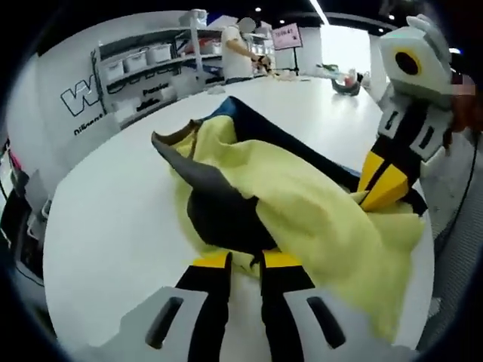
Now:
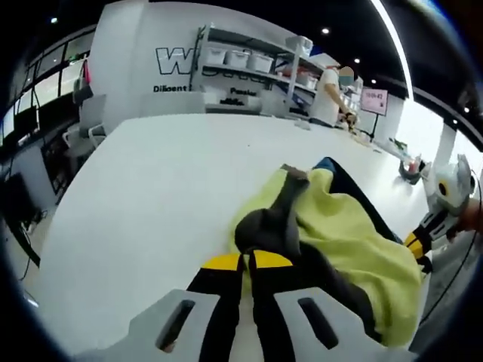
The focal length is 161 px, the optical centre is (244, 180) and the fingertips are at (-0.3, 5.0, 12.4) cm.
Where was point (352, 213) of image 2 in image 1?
[268, 161]
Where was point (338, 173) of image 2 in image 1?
[242, 114]
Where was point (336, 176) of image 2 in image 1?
[239, 119]
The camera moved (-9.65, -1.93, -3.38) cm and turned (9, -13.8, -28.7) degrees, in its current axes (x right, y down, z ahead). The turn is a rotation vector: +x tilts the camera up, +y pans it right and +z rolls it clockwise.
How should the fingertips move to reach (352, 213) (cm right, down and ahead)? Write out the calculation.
Same point in image 1: (268, 161)
Lens distortion: too large to triangulate
Depth by eye ≈ 20.4 cm
Right of the camera ≈ 16.6 cm
Down from the camera ≈ 5.1 cm
From the fingertips = (right, down, depth) - fingertips = (16.6, 5.1, 20.4) - (-0.3, 5.0, 12.4) = (16.9, 0.1, 8.0) cm
Between the fingers? no
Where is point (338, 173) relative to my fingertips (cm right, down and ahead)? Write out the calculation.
Same point in image 1: (242, 114)
Lens distortion: too large to triangulate
Depth by eye ≈ 26.7 cm
Right of the camera ≈ 17.8 cm
Down from the camera ≈ -1.5 cm
From the fingertips = (right, down, depth) - fingertips = (17.8, -1.5, 26.7) - (-0.3, 5.0, 12.4) = (18.1, -6.5, 14.3) cm
Between the fingers? no
